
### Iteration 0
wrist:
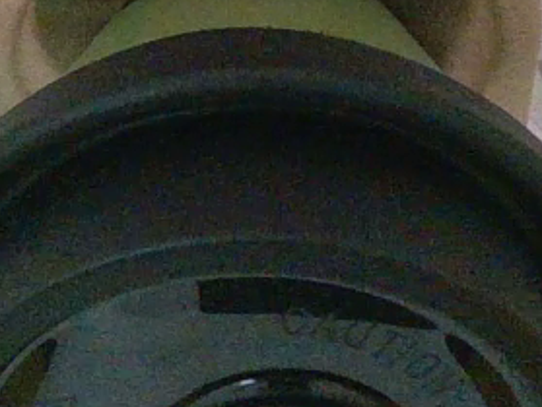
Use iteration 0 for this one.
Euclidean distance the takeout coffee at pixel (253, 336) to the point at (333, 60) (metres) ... 0.028

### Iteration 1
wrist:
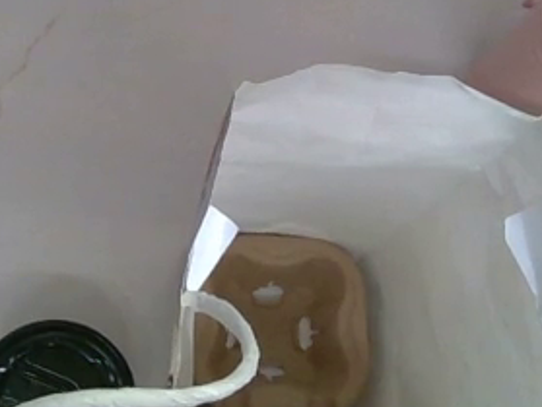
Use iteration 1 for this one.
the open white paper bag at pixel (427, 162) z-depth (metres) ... 0.308

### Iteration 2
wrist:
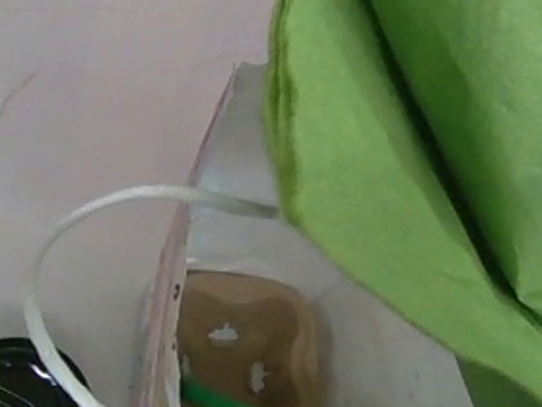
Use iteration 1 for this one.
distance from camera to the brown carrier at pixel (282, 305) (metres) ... 0.496
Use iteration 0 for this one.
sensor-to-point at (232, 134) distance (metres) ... 0.075
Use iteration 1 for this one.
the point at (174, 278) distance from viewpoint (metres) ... 0.491
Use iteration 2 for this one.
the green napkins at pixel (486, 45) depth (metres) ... 0.112
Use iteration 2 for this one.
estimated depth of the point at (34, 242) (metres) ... 0.508
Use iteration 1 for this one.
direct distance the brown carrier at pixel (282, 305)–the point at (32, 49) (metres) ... 0.243
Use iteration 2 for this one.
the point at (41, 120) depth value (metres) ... 0.549
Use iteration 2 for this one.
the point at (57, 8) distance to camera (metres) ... 0.598
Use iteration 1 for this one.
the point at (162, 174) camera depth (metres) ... 0.508
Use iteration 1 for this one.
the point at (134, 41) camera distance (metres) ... 0.531
